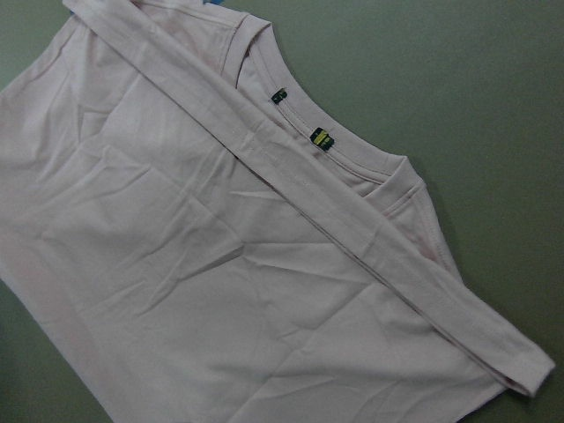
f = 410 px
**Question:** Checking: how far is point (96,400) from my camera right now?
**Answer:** About 395 mm from the camera.

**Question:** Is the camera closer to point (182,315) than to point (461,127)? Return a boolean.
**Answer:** false

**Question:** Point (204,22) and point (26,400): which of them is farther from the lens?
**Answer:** Point (26,400) lies farther out.

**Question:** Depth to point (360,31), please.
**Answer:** 303 mm.

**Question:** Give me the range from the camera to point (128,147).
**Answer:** It's roughly 377 mm from the lens.

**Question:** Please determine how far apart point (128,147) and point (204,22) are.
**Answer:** About 131 mm apart.

